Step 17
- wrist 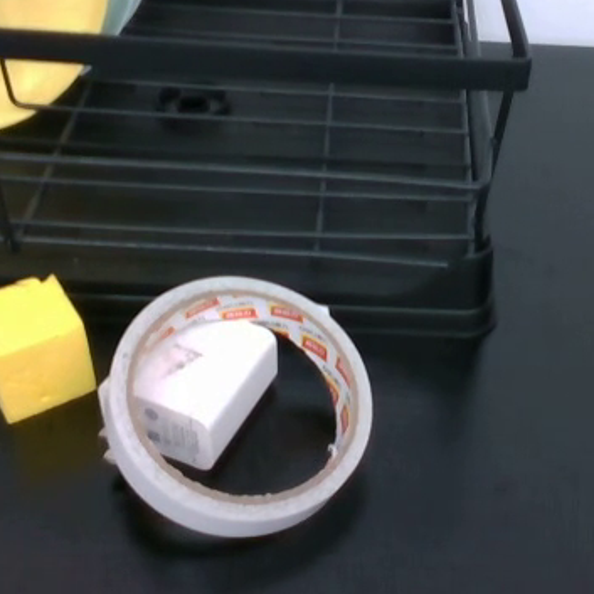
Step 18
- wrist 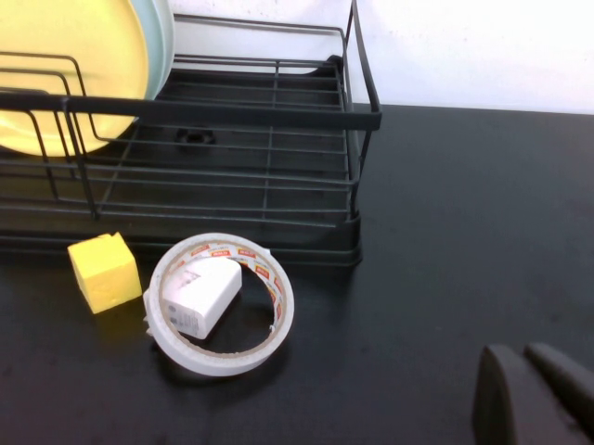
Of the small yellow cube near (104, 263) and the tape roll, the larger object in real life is the tape roll.
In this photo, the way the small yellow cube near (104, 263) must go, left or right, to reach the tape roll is right.
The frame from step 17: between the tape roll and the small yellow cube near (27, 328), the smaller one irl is the small yellow cube.
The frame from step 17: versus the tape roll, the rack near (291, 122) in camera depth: farther
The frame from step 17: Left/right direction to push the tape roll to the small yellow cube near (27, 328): left.
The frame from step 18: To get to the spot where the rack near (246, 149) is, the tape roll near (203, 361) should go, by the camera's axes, 9 mm right, 159 mm up and 199 mm forward.
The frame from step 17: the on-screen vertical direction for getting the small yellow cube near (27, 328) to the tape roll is down
